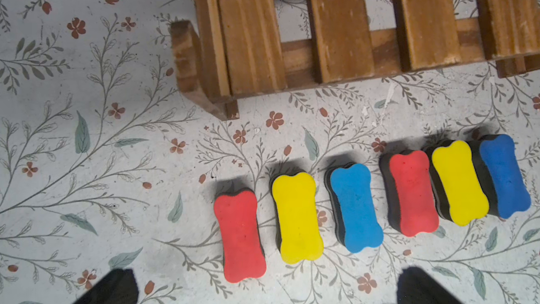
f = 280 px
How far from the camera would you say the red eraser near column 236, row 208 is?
Approximately 236 millimetres.
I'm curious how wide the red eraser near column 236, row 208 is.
I'd estimate 31 millimetres.
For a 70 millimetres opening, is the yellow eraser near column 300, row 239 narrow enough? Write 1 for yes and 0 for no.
1
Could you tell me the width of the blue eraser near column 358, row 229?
It's about 35 millimetres across.
